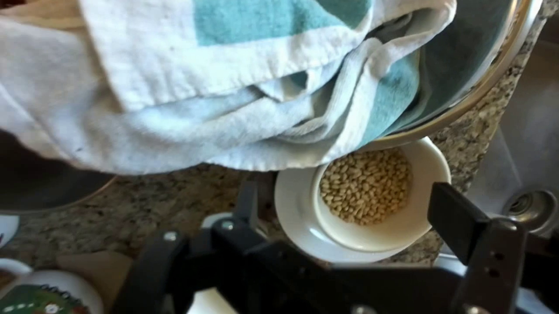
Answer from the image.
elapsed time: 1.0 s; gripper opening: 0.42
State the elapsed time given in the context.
1.0 s

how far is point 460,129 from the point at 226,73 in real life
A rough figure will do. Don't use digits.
twenty-nine centimetres

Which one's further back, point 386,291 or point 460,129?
point 460,129

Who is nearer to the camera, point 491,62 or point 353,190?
point 491,62

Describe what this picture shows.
A dark gripper reaches over a speckled kitchen counter with a cloth, dishes and a container of small pale grains near a sink.

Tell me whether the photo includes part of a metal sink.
Yes, part of a metal sink with a drain is visible at the right.

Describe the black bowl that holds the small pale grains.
The bowl holding the small pale grains is white, not black.

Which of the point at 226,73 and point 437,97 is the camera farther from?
point 437,97

